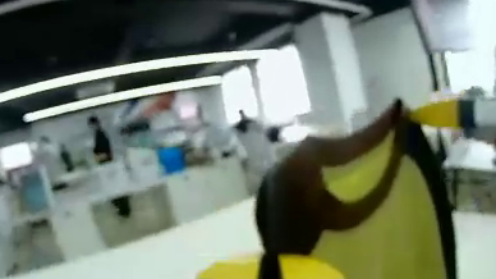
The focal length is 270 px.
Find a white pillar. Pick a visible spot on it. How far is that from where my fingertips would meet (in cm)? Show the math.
Where the fingertips would meet: pixel (262, 245), depth ≈ 12.4 cm
White pillar: pixel (324, 39), depth ≈ 432.1 cm
Forward = object depth - fingertip depth = 432.1 - 12.4 = 419.7 cm
Right of the fingertips ≈ 95.6 cm
Down from the fingertips ≈ -176.1 cm
Total distance = √(forward² + right² + down²) = √(419.7² + 95.6² + (-176.1)²) = 465.1 cm
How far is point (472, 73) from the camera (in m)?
3.144
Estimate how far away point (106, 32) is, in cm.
305.8
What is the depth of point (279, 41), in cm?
547.0
